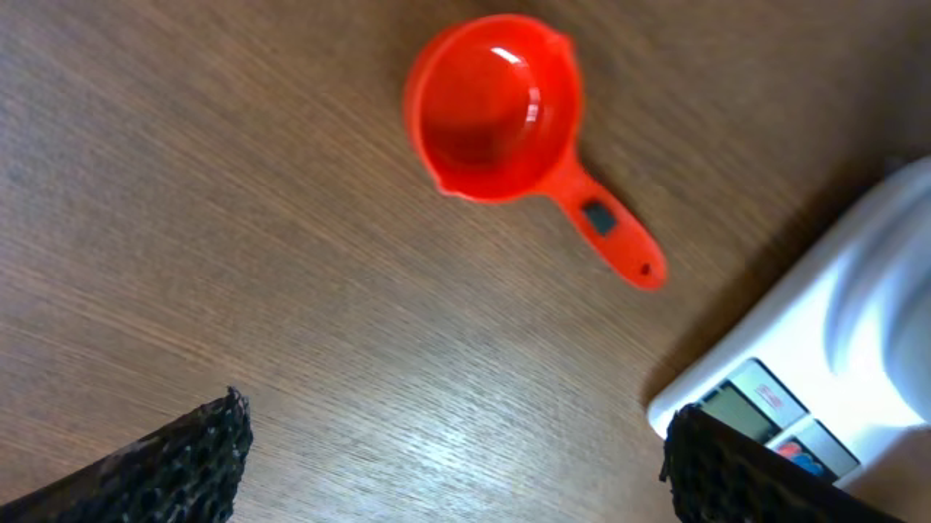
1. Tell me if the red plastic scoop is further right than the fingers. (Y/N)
Y
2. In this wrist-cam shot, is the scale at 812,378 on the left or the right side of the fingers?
right
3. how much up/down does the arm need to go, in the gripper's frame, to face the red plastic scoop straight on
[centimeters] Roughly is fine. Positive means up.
5
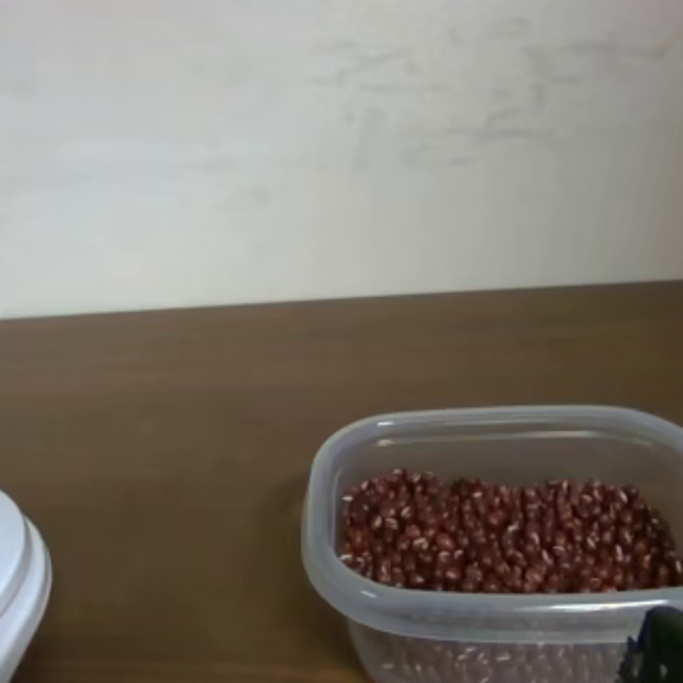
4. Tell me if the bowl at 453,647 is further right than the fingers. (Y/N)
Y
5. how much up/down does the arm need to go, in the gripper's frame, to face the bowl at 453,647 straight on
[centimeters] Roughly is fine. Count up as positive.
-11
